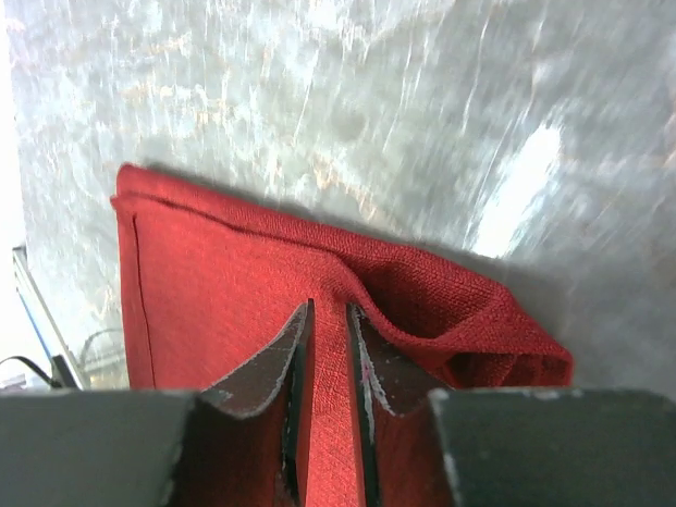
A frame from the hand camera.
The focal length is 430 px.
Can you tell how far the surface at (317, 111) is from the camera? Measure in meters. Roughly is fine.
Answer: Around 0.15 m
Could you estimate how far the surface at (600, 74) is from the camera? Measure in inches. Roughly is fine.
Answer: Around 4 in
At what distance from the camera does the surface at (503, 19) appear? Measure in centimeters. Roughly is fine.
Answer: Around 10 cm
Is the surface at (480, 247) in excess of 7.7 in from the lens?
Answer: No
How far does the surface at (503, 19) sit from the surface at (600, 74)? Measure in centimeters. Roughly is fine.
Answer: Around 3 cm
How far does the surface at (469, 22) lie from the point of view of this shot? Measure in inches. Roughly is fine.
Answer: Around 4 in
